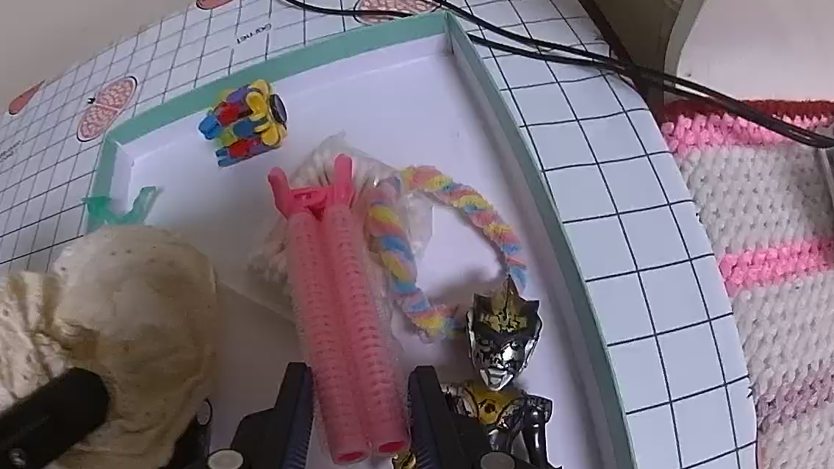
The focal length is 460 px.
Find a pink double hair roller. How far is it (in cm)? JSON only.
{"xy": [339, 298], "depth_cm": 13.0}
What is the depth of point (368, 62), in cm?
26.1
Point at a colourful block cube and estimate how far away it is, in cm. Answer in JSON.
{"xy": [243, 123], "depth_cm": 22.7}
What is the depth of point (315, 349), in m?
0.123
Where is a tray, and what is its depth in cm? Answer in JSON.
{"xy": [537, 197], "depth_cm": 18.2}
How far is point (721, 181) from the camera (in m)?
0.188
